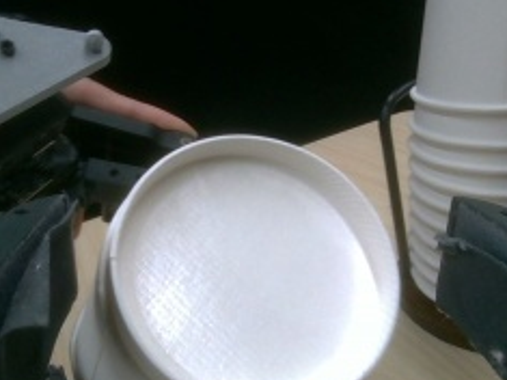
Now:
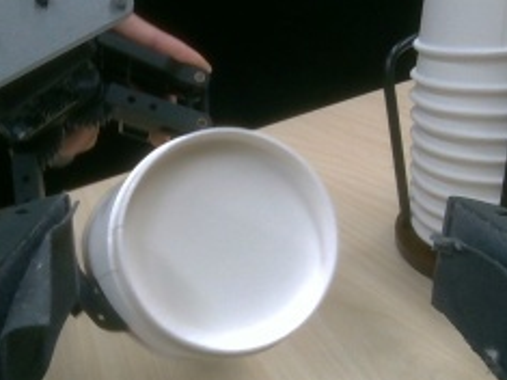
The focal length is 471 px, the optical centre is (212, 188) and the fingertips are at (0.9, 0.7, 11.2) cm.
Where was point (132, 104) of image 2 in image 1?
[116, 177]
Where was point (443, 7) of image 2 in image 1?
[442, 60]
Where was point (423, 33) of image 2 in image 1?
[421, 83]
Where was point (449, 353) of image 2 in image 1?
out of view
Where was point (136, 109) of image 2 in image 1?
[121, 182]
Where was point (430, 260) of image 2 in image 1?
[437, 317]
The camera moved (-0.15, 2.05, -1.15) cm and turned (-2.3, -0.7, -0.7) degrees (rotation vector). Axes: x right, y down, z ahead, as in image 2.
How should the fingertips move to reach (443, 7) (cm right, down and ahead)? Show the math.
Same point in image 1: (442, 60)
Lens distortion: small
Corrected for the turn = (442, 60) rotated by (2.3, 0.7, 0.7) degrees = (454, 42)
Parallax in y = 42 - 7 = 35 px
Pixels from centre = 42 - 188 = -146 px
Depth = (focal length * move down - pixels from centre * move ahead) / parallax = (471 * 2.05 - (-146) * (-1.15)) / 35 = (965.55 - 167.9) / 35 = 797.65 / 35 = 22.8 cm
Right of the camera = (x - centre x) * depth / focal length = (443 - 212) * 22.8 / 471 = 11.2 cm
Down from the camera = (y - centre y) * depth / focal length = (7 - 188) * 22.8 / 471 = -8.8 cm
From the fingertips = (right, down, depth) - fingertips = (11.2, -8.8, 22.8) - (0.9, 0.7, 11.2) = (10.3, -9.5, 11.6) cm
Between the fingers? no
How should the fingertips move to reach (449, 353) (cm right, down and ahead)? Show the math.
Same point in image 1: out of view, so can't triangulate
Depth: about 23.0 cm
Right of the camera = (x - centre x) * depth / focal length = (449 - 212) * 23.0 / 471 = 11.6 cm
Down from the camera = (y - centre y) * depth / focal length = (353 - 188) * 23.0 / 471 = 8.1 cm
From the fingertips = (right, down, depth) - fingertips = (11.6, 8.1, 23.0) - (0.9, 0.7, 11.2) = (10.7, 7.4, 11.8) cm
Between the fingers? no
